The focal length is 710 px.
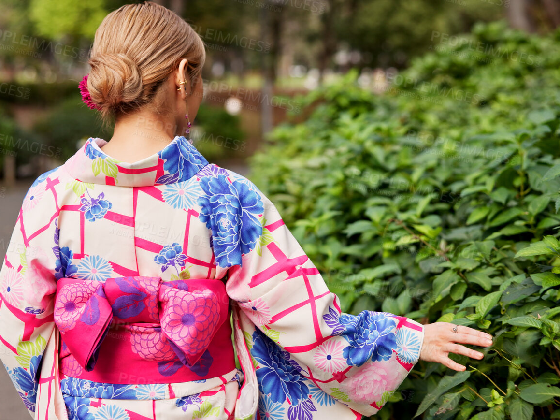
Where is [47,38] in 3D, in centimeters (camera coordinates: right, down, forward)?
(-1382, -1022, 4110)

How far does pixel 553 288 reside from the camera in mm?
1868

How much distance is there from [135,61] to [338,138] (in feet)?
7.47

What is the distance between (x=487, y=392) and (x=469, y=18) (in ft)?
124

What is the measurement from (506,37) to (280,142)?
2338mm

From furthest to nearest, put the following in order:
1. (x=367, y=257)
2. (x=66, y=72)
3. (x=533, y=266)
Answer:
(x=66, y=72), (x=367, y=257), (x=533, y=266)

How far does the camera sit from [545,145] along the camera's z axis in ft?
8.63

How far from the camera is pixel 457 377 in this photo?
1.74m

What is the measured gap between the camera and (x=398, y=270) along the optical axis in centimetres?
230

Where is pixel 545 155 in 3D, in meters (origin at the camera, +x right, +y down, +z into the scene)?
(0.95, -0.20, 2.63)

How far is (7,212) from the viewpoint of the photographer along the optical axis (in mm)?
11453

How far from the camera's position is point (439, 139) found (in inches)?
138

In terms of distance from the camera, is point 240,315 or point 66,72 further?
point 66,72

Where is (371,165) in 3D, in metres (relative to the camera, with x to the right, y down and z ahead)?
(0.40, -0.20, 3.16)

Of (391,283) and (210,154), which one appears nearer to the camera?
(391,283)

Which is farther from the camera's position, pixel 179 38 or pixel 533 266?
pixel 533 266

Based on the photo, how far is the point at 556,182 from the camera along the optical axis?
7.63 feet

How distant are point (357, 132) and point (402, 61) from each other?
1367 inches

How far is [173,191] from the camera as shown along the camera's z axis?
1680mm

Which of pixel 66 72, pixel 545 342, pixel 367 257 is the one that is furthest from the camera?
pixel 66 72

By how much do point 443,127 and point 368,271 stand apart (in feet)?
6.98

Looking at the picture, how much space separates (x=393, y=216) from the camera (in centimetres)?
255

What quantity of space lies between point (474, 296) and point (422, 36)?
3372 cm
